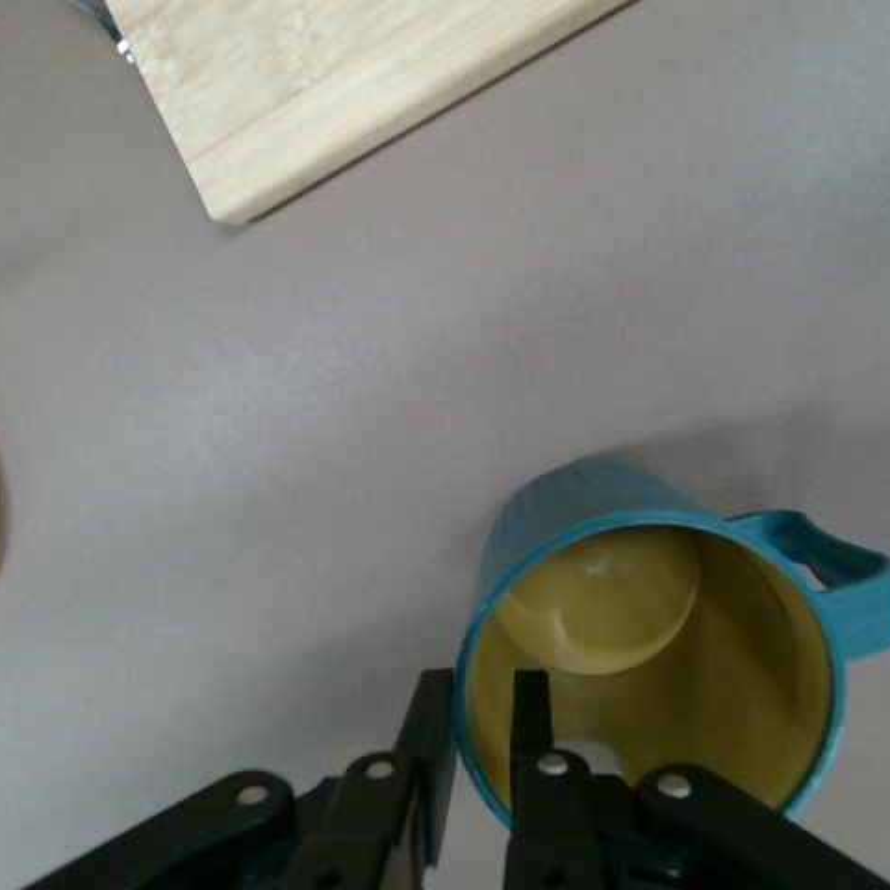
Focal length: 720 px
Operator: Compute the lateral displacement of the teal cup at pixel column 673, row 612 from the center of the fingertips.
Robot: Right: 5.7cm
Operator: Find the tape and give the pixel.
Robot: I'd need a view that shows the tape, and this one doesn't.
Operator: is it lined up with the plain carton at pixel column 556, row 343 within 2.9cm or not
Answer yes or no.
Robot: I can't answer that: there isn't a plain carton in the photo.
